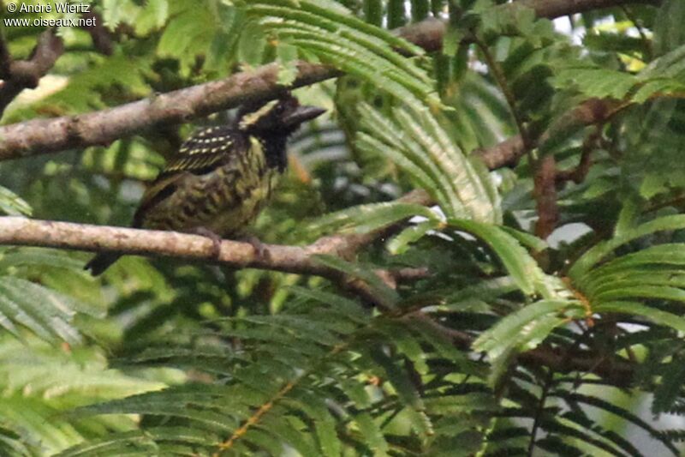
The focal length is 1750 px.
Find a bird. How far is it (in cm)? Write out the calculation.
Pixel: (221, 175)
Opposite edges: (92, 274), (317, 106)
Apparent size = sqrt((317 - 92)^2 + (274 - 106)^2) = 281 px
Physical size ≈ 15.5 cm
Depth = focal length * physical size / apparent size = 1750 * 15.5 / 281 = 96.5 cm
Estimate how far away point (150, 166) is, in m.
0.98
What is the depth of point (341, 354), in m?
0.67
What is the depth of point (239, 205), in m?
0.96
